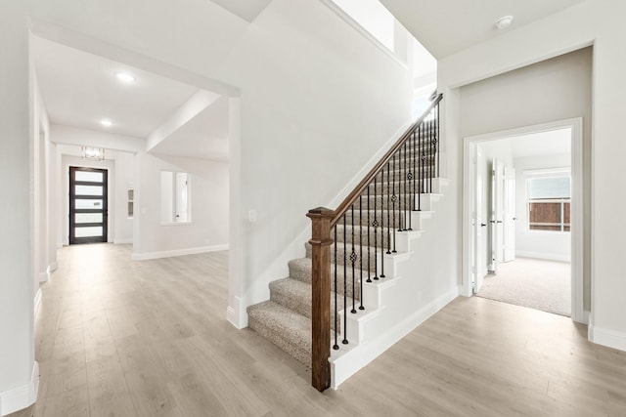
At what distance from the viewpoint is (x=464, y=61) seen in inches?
133

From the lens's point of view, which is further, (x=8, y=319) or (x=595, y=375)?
(x=595, y=375)

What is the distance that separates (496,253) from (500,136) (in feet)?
8.54

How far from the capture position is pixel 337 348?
2025 millimetres

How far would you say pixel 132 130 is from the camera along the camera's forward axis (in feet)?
18.7

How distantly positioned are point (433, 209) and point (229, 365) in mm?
2657

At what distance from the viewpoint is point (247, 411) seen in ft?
5.46

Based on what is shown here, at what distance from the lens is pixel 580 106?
2867 millimetres

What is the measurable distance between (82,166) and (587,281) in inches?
489

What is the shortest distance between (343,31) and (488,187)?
12.4ft

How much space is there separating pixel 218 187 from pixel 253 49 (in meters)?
5.53

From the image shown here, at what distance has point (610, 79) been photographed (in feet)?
8.00

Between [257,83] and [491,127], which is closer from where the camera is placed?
[257,83]

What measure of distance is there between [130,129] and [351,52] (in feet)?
15.6

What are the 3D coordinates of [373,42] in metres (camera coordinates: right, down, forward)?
(1.02, -2.82, 4.50)

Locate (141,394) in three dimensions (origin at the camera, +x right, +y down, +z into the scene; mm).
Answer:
(-1179, 1277, 1824)

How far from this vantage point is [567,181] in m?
6.72

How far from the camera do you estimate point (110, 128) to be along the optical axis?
5.55m

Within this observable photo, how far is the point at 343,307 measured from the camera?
2.28m

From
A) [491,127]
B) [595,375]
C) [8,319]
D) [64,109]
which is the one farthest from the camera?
[64,109]

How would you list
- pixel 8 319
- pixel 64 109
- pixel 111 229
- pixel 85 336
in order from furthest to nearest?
pixel 111 229, pixel 64 109, pixel 85 336, pixel 8 319

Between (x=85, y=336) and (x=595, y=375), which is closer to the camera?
(x=595, y=375)

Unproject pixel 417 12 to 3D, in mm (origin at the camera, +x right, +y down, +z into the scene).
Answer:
(1073, -2024, 2734)
